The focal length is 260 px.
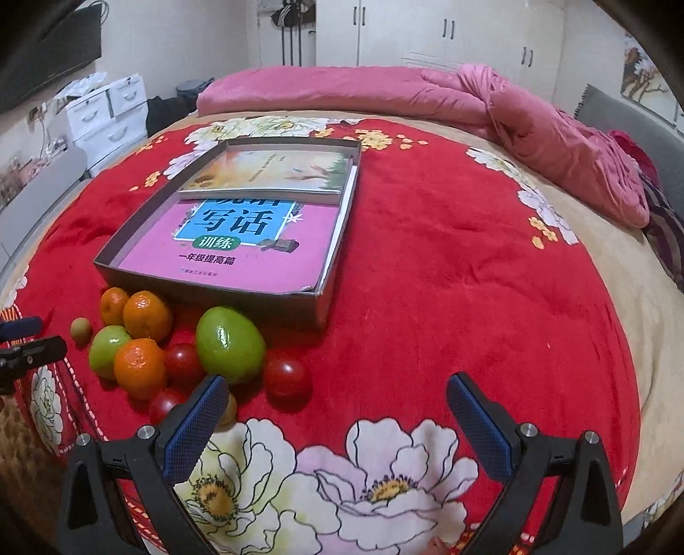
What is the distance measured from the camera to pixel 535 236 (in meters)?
0.238

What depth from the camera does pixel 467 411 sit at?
8.5 centimetres

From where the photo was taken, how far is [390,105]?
0.559 meters

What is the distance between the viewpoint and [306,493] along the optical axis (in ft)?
0.362

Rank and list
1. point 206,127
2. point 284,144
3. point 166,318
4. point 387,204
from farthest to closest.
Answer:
point 206,127 > point 284,144 > point 387,204 > point 166,318

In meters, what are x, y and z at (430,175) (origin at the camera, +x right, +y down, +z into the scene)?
(0.122, -0.165, 0.308)

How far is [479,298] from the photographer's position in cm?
19.5

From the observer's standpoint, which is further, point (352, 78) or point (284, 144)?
point (352, 78)

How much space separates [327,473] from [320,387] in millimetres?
52

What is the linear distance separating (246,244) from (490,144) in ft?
2.143

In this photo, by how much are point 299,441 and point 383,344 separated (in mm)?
80

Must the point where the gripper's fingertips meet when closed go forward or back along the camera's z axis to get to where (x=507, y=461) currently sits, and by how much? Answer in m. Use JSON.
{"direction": "back", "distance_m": 0.075}

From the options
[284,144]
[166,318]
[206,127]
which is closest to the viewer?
[166,318]

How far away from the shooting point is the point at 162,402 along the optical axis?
0.121 m

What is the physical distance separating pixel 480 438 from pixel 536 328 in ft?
0.493

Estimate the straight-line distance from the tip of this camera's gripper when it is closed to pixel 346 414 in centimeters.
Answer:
2.9

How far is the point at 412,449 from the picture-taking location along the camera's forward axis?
0.398 ft

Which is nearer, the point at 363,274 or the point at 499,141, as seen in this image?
the point at 363,274

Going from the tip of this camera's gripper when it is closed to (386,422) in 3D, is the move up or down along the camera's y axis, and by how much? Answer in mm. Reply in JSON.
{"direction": "down", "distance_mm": 31}

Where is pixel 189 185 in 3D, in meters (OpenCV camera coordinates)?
(-0.192, -0.146, 0.275)

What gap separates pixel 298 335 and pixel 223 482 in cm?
10.9

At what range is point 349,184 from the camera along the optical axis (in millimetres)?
282

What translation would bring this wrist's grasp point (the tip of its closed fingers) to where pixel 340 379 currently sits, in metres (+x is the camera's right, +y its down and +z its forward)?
(-0.001, 0.012, 0.023)

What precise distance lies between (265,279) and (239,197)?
13.7 centimetres

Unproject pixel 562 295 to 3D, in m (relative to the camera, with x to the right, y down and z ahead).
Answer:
(0.219, -0.004, 0.189)

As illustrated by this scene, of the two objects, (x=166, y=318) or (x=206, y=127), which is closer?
(x=166, y=318)

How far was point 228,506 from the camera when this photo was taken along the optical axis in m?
0.104
